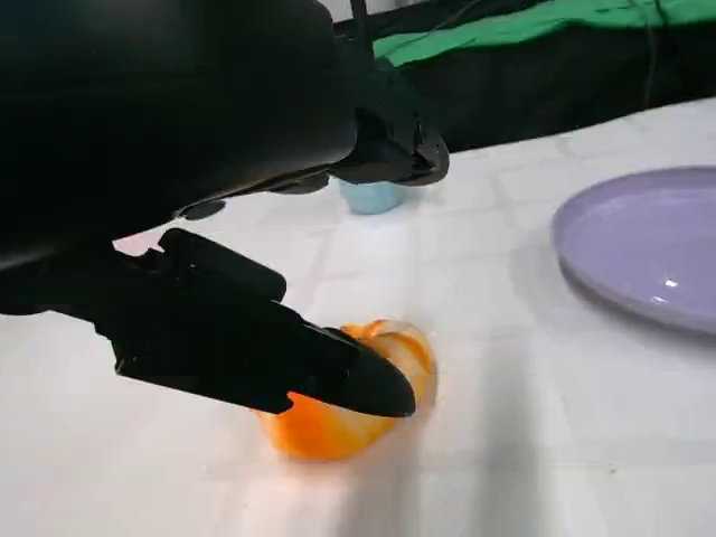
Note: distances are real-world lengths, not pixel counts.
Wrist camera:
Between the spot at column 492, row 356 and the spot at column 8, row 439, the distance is 0.34 metres.
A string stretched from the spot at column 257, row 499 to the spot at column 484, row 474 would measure 0.12 metres.
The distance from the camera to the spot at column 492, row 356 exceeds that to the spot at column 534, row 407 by 0.04 metres.
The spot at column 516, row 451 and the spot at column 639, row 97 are 0.73 metres apart.
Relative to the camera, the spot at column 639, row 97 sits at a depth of 0.71 metres.
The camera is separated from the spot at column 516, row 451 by 0.22 metres.
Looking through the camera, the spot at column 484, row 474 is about 0.21 metres away.
